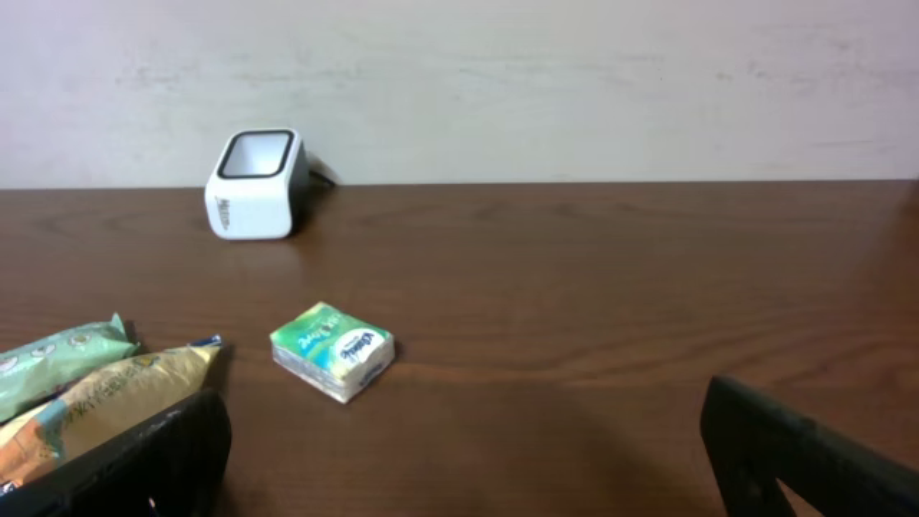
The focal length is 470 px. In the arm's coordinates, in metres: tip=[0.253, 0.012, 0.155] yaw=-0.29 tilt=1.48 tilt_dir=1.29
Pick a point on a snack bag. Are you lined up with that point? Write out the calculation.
Snack bag: pixel (43, 365)
Where the gripper would land if lowered vertically: below the image
Gap right in the image ≈ -0.269 m
Gap up in the image ≈ 0.153 m
Image right, in the arm's axes = (cos(yaw), sin(yaw)) = (cos(-0.29), sin(-0.29)) = (0.958, -0.286)
Image up, in the arm's axes = (-sin(yaw), cos(yaw)) = (0.286, 0.958)
Move = gap right · image right + gap up · image up = -0.269 · (0.958, -0.286) + 0.153 · (0.286, 0.958) = (-0.214, 0.224) m
New position = tip + move = (0.253, 0.012) + (-0.214, 0.224) = (0.039, 0.236) m
Length of the move = √((-0.214)² + 0.224²) = 0.310 m
Lined up (within 0.02 m)? 0.310 ≥ 0.02, so no
